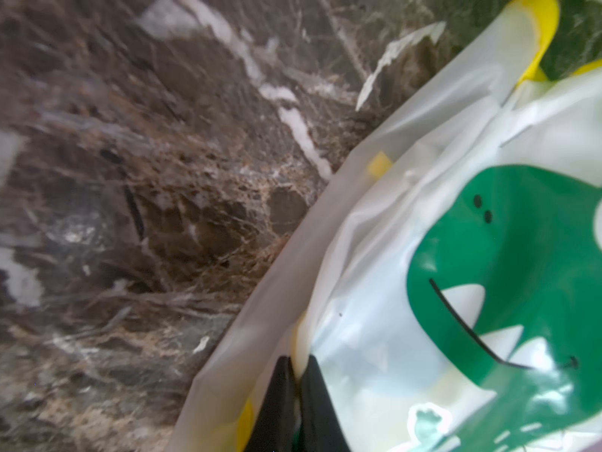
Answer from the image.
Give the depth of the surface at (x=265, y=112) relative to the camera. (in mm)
Relative to the camera, the surface at (x=265, y=112) sits at a depth of 79 mm.
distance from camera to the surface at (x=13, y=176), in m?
The depth of the surface at (x=13, y=176) is 0.062 m.
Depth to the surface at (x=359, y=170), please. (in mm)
The surface at (x=359, y=170) has a depth from the camera of 97 mm.
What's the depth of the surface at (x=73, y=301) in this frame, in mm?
The surface at (x=73, y=301) lies at roughly 79 mm from the camera.
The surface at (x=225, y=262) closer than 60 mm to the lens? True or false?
False
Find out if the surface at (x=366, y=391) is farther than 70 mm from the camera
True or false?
True
